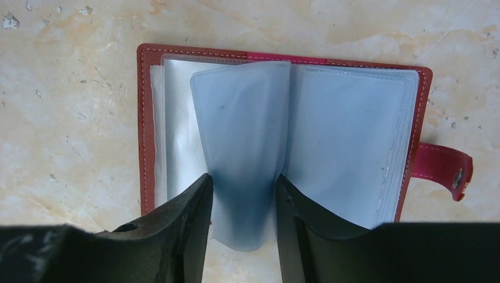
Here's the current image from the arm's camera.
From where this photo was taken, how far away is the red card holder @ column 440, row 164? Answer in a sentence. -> The camera is separated from the red card holder by 143 millimetres.
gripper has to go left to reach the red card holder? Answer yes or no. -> No
